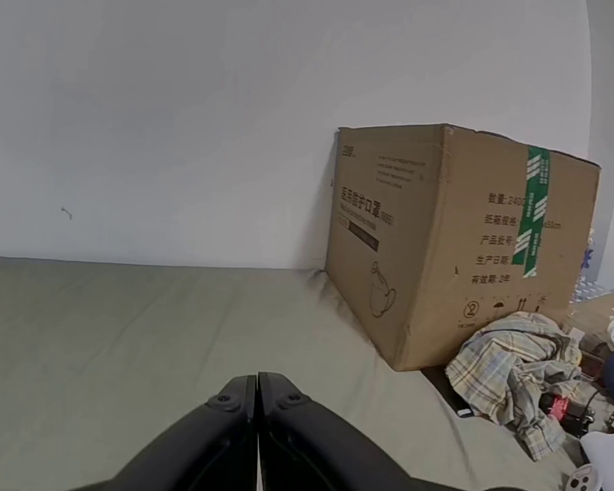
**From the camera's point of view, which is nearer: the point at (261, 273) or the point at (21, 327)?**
point at (21, 327)

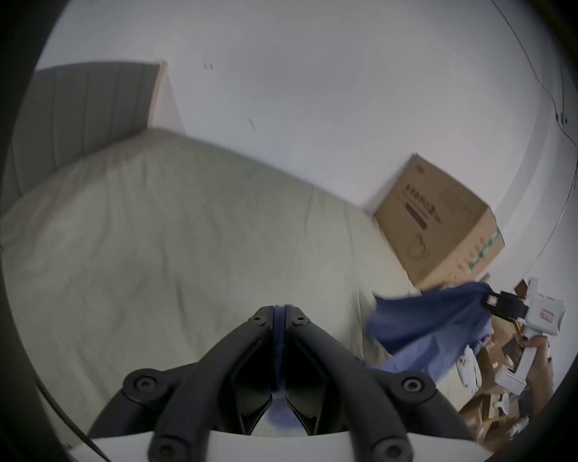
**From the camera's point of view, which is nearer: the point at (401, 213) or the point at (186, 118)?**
point at (186, 118)

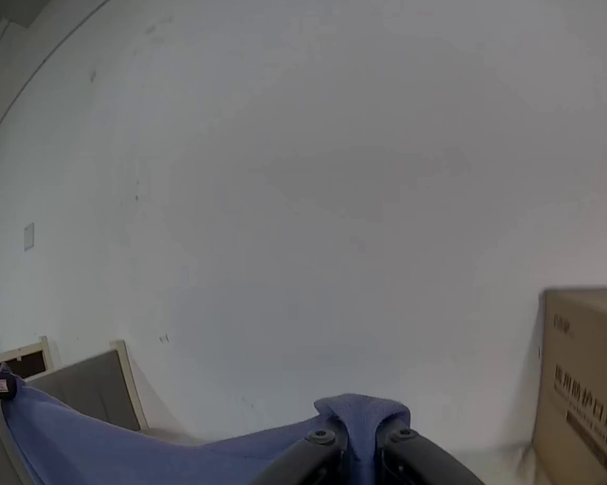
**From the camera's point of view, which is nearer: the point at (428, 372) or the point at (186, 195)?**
point at (428, 372)

